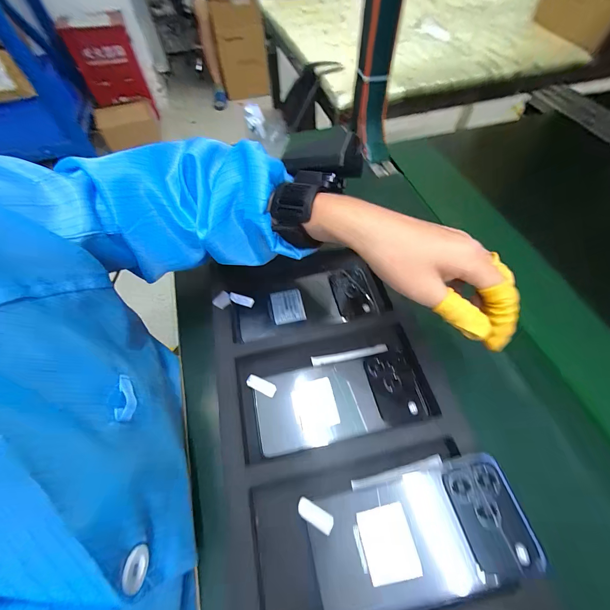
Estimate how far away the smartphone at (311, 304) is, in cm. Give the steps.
Opposite edges: (236, 320), (372, 293)
Actual span across the line of sight ≈ 16.5 cm
Apparent span = √((372 - 236)² + (320 - 293)²) = 139 px
Focal length ≈ 290 px
Depth = focal length · actual span / apparent span = 290 · 16.5 / 139 = 34.4 cm
